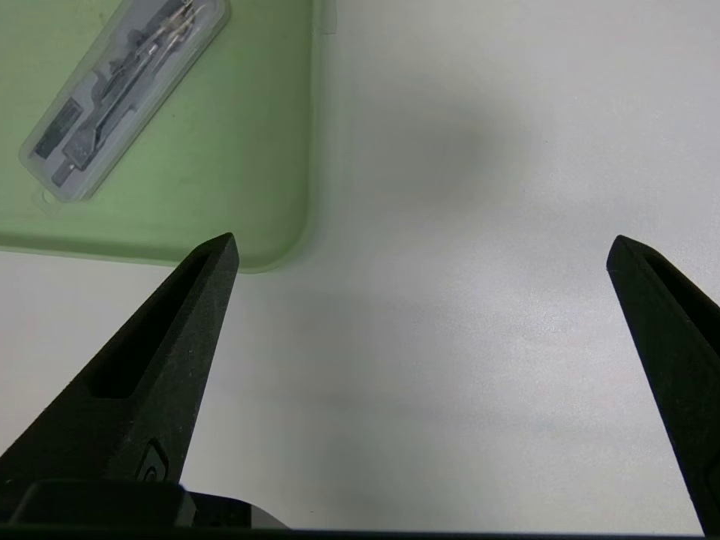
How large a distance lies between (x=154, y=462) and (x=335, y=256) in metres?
0.169

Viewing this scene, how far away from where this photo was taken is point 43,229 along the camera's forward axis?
0.264 m

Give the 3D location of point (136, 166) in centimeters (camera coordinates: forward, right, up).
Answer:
(24.6, -11.1, 5.1)

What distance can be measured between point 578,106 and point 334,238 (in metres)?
0.124

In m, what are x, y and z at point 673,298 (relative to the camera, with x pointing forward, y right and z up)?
(0.091, 0.061, -0.005)

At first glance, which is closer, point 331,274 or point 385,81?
point 385,81

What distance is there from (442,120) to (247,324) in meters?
0.141

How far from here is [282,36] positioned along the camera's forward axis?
0.220 meters

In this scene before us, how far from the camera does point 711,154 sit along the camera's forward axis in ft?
0.660

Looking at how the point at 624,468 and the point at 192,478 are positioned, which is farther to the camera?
the point at 192,478

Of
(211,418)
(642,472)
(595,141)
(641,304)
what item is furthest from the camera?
(211,418)

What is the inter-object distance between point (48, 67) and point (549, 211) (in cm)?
25.0

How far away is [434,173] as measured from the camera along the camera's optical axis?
0.223 metres

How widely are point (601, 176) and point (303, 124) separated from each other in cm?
13.6

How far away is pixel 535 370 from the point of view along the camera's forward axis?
23.5cm

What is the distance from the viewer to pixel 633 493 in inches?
9.47

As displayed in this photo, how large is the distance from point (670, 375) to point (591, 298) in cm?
14.3

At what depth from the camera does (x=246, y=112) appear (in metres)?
0.230

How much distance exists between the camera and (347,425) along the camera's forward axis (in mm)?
260

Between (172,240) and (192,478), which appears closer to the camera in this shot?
(172,240)

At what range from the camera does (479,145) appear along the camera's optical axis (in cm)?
21.7

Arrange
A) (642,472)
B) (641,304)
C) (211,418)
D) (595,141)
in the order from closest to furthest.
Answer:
(641,304), (595,141), (642,472), (211,418)

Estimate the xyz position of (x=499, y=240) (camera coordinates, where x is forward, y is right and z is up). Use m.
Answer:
(0.225, 0.065, 0.014)
